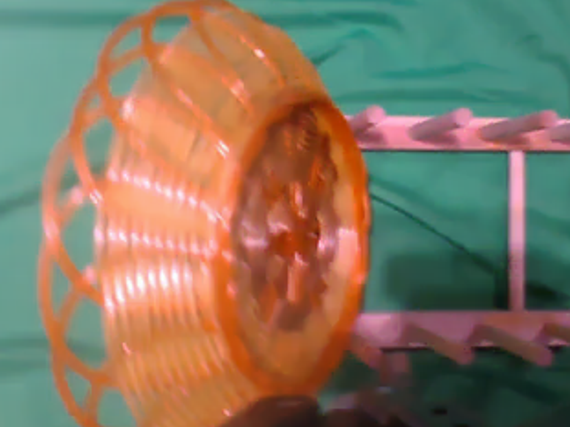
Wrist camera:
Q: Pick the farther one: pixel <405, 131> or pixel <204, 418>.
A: pixel <405, 131>
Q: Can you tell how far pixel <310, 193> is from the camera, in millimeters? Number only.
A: 376
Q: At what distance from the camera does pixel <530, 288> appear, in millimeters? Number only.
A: 492
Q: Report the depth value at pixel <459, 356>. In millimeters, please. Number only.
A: 446
